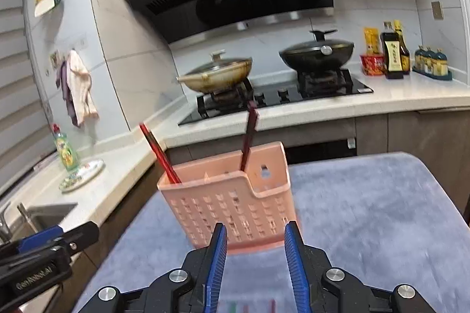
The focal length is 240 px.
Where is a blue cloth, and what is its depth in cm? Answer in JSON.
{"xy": [385, 222], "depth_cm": 33.9}
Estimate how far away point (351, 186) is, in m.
0.441
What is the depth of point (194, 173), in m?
0.374
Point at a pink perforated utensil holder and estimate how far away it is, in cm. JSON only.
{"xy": [254, 203], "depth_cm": 32.6}
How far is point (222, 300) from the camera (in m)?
0.300
